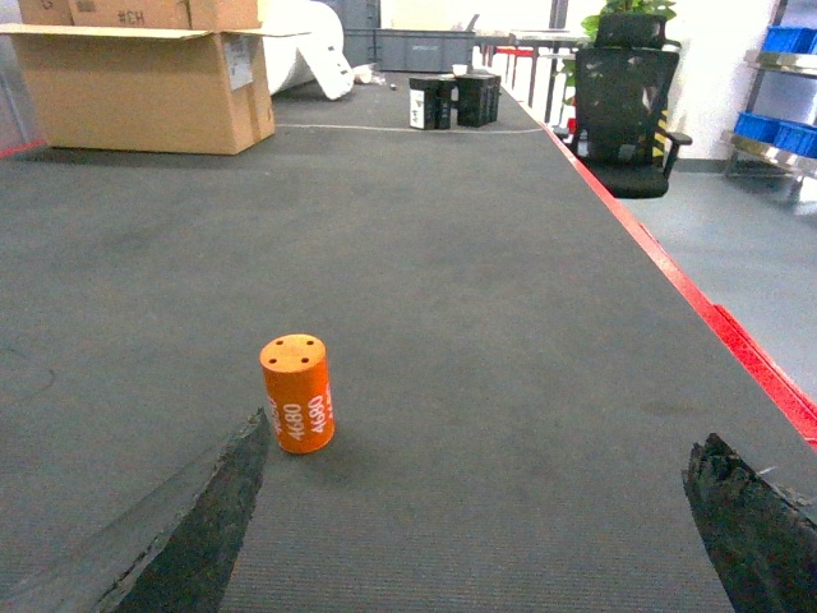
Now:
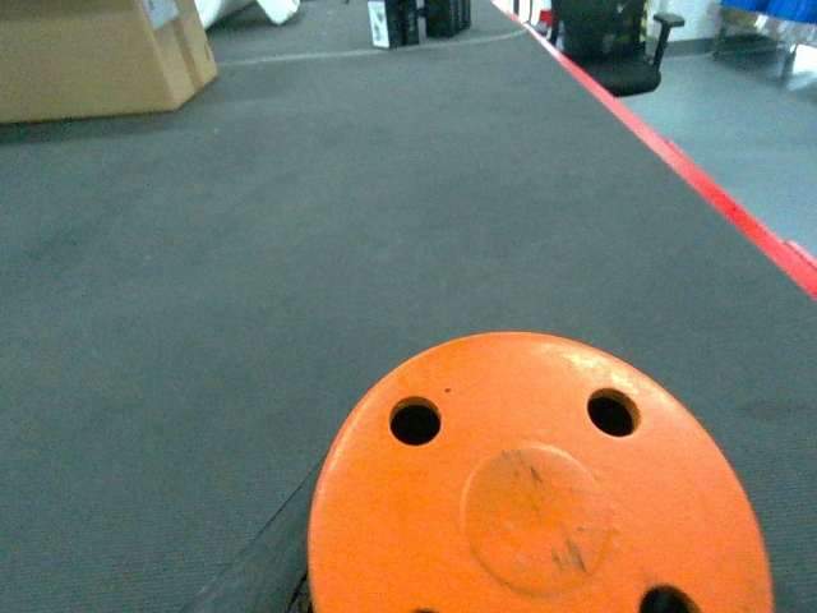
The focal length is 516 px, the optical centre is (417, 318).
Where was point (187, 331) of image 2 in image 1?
[224, 308]
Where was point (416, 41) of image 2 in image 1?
[447, 126]
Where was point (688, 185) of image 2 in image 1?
[648, 257]
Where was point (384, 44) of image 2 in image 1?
[420, 125]
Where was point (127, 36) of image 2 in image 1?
[208, 92]
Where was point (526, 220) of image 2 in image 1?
[509, 266]
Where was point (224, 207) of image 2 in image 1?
[265, 229]
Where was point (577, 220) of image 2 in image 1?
[551, 270]
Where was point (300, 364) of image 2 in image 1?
hidden
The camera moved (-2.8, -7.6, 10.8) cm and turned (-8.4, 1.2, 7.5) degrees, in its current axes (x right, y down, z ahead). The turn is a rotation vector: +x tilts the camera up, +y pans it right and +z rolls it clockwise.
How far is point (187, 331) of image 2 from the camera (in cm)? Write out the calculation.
Match in image 1: (224, 308)
Lens distortion: small
Without the rotation = (224, 308) rotated by (8.4, -1.2, -7.5) degrees = (205, 258)
Shift in y = 258 − 331 = -73 px
Pixels from centre = 258 − 318 = -60 px
Depth = (focal length × move down − pixels from centre × move ahead) ÷ shift = (516 × (-7.6) − (-60) × 10.8) ÷ (-73) = (-3921.6 − (-648)) ÷ (-73) = -3273.6 ÷ (-73) = 44.8 cm
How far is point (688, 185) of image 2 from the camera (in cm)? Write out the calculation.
Match in image 1: (648, 257)
Lens distortion: small
Without the rotation = (648, 257) rotated by (8.4, -1.2, -7.5) degrees = (627, 149)
Shift in x = 627 − 688 = -61 px
Pixels from centre = 627 − 417 = 210 px
Depth = (focal length × move right − pixels from centre × move ahead) ÷ shift = (516 × (-2.8) − 210 × 10.8) ÷ (-61) = (-1444.8 − 2268) ÷ (-61) = -3712.8 ÷ (-61) = 60.9 cm
